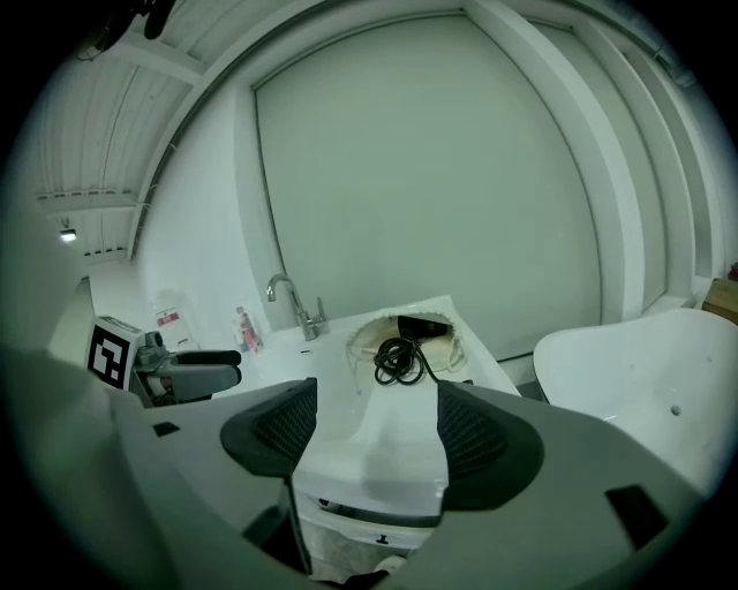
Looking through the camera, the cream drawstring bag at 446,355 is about 27.7 cm away.
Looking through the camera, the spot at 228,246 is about 71.0 cm away.
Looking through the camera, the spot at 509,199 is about 52.7 cm away.
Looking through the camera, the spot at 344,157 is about 64.6 cm away.
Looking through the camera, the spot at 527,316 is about 58.5 cm away.
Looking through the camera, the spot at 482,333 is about 64.7 cm away.
